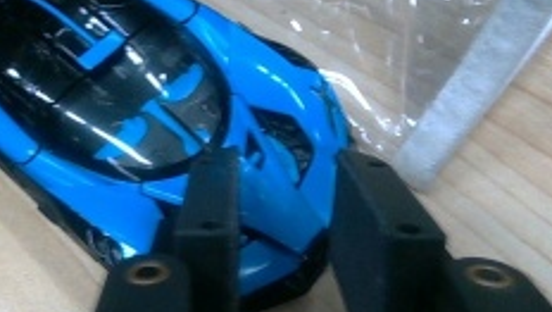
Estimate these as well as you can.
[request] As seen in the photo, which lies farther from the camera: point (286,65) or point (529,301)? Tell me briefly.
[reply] For point (286,65) versus point (529,301), the deeper object is point (286,65).
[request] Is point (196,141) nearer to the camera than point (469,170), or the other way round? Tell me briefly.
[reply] Of point (469,170) and point (196,141), nearest the camera position is point (196,141).
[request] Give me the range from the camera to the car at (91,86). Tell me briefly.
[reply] In camera coordinates, the car at (91,86) has a depth of 11.8 cm.
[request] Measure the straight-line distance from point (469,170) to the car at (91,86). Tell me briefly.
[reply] The 3D distance between point (469,170) and the car at (91,86) comes to 9.8 cm.
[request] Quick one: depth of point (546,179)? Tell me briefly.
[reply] The depth of point (546,179) is 13.8 cm.
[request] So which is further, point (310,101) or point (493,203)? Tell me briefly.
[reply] When point (310,101) and point (493,203) are compared by camera distance, the farther is point (493,203).
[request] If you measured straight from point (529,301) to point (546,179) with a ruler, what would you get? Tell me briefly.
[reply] The distance from point (529,301) to point (546,179) is 8.3 cm.
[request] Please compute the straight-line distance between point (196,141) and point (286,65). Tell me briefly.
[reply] The 3D distance between point (196,141) and point (286,65) comes to 2.8 cm.
